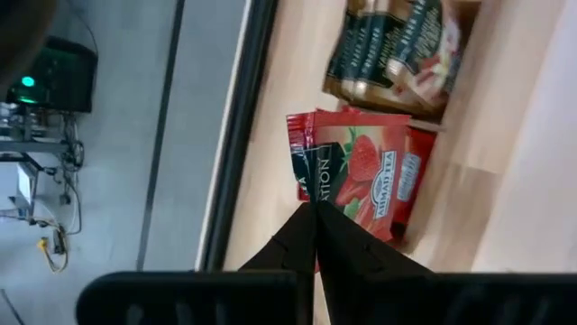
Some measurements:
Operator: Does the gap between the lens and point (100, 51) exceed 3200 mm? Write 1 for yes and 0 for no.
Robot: 0
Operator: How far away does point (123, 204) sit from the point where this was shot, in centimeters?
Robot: I'd estimate 210.0 cm.
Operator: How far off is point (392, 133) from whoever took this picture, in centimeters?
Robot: It's about 13.0 cm away.
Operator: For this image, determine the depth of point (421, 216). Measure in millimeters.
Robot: I'd estimate 183 mm.
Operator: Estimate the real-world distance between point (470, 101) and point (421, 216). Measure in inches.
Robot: They're about 3.7 in apart.
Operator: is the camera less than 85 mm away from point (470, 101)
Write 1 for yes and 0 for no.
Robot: 0
